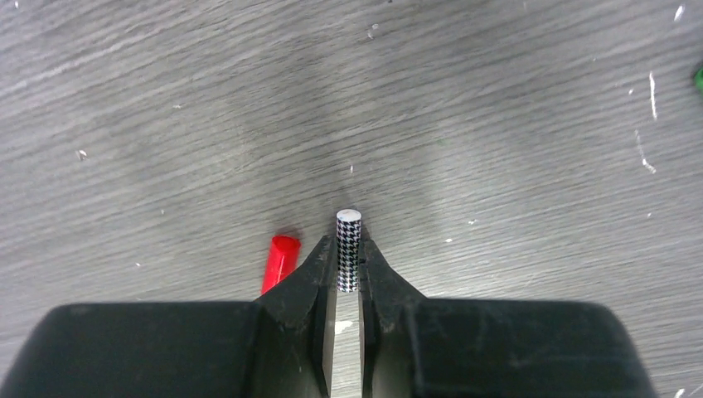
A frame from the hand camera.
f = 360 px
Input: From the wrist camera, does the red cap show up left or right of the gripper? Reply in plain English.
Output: Hmm, left.
